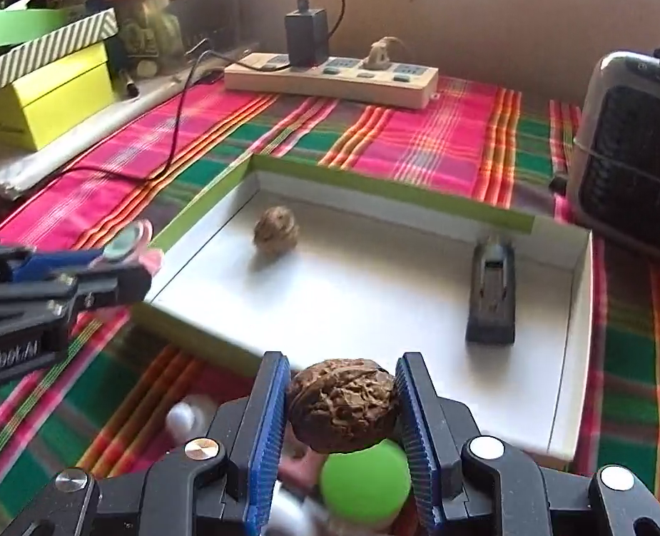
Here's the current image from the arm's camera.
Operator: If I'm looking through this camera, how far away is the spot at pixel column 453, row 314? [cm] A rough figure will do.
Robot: 24cm
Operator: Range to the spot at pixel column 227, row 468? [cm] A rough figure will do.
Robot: 8cm
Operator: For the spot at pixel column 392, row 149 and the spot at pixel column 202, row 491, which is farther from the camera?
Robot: the spot at pixel column 392, row 149
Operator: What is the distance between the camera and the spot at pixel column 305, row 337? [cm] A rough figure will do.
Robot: 23cm
